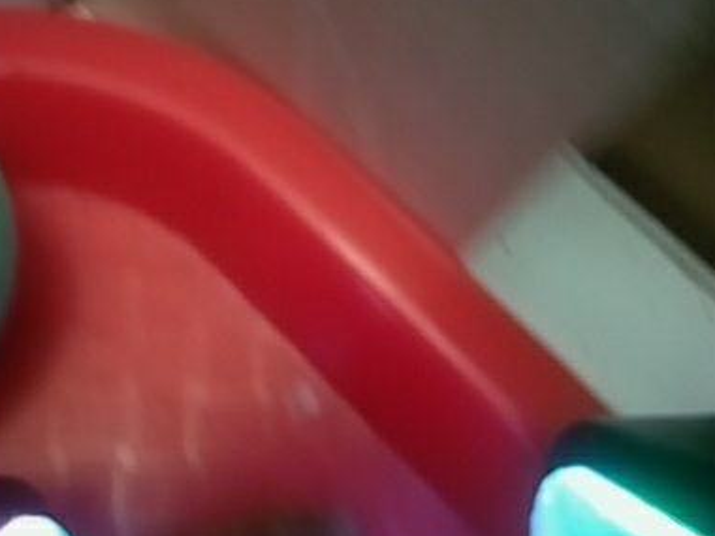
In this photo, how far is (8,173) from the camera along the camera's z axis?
8.1 centimetres

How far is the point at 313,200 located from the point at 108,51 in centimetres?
3.4

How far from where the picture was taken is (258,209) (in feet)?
0.244

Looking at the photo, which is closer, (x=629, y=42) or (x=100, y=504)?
(x=629, y=42)

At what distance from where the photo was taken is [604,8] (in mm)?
41

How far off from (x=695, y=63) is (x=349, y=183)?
5.3cm

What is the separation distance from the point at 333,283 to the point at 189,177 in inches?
0.93

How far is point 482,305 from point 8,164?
0.212 feet

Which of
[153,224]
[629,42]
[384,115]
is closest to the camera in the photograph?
[629,42]

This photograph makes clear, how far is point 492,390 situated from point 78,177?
0.060 meters

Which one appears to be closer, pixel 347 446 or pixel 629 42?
pixel 629 42

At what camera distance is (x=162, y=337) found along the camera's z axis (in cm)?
7.9

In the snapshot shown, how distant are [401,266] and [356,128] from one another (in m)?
0.016

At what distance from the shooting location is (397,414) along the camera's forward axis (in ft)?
0.249

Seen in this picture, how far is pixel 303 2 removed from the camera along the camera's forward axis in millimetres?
62

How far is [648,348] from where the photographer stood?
9.6cm

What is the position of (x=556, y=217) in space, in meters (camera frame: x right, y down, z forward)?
(0.032, -0.008, 0.101)

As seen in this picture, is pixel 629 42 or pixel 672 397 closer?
pixel 629 42

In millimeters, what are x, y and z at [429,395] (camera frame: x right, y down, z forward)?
(8, 15, 72)

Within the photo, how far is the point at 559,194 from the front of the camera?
4.06 inches

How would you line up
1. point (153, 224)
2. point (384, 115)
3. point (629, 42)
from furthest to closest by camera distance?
point (153, 224) → point (384, 115) → point (629, 42)

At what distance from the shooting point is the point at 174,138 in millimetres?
77

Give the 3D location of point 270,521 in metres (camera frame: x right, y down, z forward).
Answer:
(-0.010, 0.031, 0.073)
